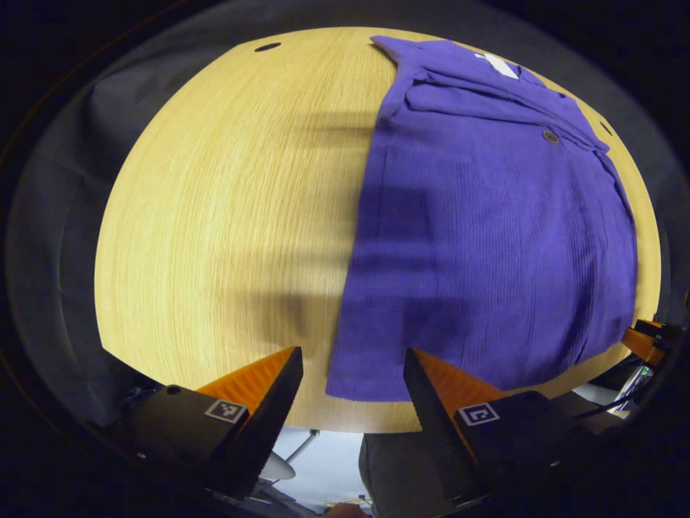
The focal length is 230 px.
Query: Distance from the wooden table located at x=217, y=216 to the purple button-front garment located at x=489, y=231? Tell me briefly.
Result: Somewhere around 215 mm.
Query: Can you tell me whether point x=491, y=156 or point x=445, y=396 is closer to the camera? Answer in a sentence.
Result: Point x=445, y=396 is nearer.
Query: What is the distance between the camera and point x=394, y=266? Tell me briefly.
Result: Roughly 151 mm from the viewpoint.
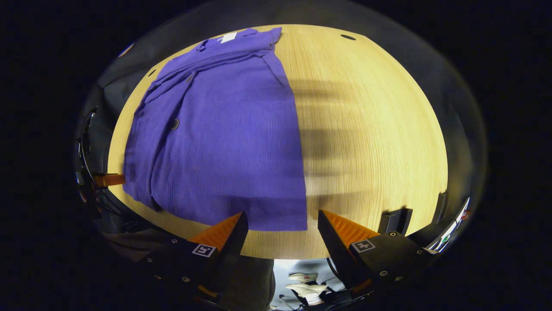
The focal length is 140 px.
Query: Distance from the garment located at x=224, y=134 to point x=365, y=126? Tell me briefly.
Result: Somewhere around 194 mm.
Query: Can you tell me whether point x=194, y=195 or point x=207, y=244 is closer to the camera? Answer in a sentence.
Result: Point x=207, y=244 is nearer.
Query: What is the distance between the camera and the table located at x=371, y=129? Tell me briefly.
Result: Roughly 159 mm from the viewpoint.
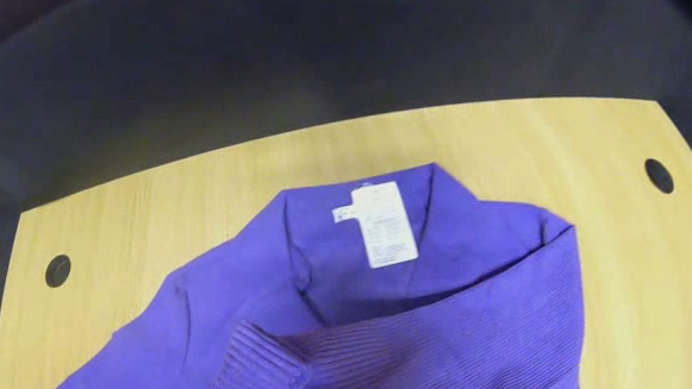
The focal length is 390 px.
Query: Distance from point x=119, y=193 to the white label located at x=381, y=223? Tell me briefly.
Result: Somewhere around 376 mm.
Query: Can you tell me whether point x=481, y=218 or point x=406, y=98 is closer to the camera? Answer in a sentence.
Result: Point x=481, y=218 is nearer.
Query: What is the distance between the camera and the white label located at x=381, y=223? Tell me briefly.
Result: Roughly 405 mm from the viewpoint.
